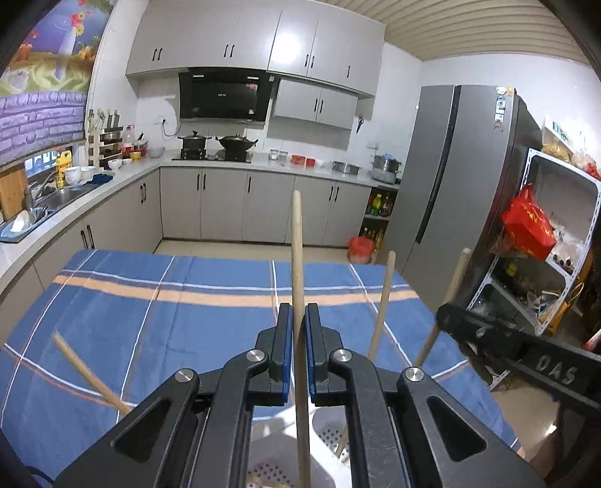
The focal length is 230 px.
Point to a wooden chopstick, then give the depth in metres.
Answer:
(297,263), 0.139 metres

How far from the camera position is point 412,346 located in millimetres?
333

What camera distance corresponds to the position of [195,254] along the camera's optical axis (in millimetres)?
1836

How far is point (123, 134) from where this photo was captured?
1.422 m

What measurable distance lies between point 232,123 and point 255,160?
49.0 cm

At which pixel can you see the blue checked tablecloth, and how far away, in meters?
(169, 319), 0.298 meters

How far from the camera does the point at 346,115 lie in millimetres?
1978

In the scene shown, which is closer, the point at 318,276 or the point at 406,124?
the point at 318,276

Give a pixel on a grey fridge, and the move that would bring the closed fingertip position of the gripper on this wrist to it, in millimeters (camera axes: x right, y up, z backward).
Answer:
(450, 180), offset (981, 487, -1086)

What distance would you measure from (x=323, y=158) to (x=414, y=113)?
1417 millimetres

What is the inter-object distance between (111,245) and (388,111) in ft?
9.722

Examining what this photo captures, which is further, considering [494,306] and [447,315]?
[494,306]

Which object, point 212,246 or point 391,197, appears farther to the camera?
point 391,197

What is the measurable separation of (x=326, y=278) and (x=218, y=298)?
0.222 meters

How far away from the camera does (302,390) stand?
0.343 ft

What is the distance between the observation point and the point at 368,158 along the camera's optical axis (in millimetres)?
2519

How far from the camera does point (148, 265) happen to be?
39.6 centimetres

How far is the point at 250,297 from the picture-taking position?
38.4cm

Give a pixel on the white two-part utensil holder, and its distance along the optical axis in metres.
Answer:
(275, 447), 0.116 metres

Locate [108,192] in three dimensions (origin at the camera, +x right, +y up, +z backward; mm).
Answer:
(-991, 303, -869)

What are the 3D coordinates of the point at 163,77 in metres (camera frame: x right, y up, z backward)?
(-1.352, 1.734, -1.514)
